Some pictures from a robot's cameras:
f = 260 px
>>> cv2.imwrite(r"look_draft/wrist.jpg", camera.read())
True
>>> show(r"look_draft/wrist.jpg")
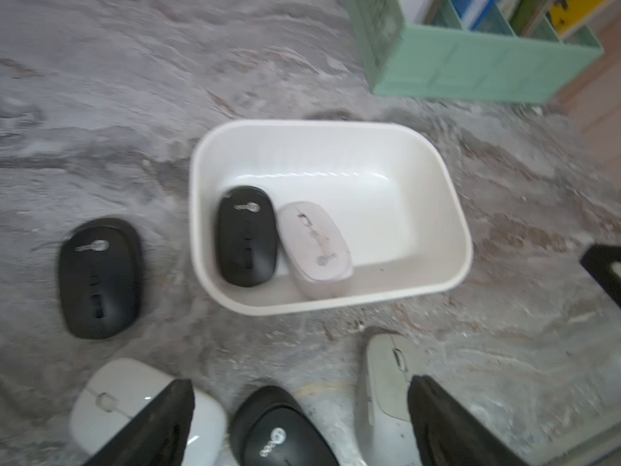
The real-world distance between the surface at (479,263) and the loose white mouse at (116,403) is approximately 38.2 cm.
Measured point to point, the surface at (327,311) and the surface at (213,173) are 16.8 cm apart.
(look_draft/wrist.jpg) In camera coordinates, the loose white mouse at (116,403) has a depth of 19.1 cm.
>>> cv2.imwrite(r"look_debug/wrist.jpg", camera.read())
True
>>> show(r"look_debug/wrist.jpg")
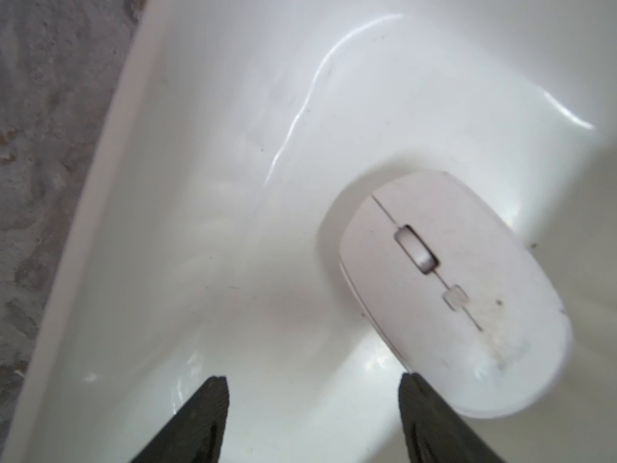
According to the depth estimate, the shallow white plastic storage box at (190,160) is 11.2 cm from the camera.
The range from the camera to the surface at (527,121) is 9.9 cm.
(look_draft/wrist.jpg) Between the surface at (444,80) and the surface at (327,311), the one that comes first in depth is the surface at (327,311).
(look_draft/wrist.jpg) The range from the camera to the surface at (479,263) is 31.8 cm.
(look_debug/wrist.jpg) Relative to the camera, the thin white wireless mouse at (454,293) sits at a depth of 8.7 cm.
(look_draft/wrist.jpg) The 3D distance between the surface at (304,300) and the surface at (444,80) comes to 35.9 cm.
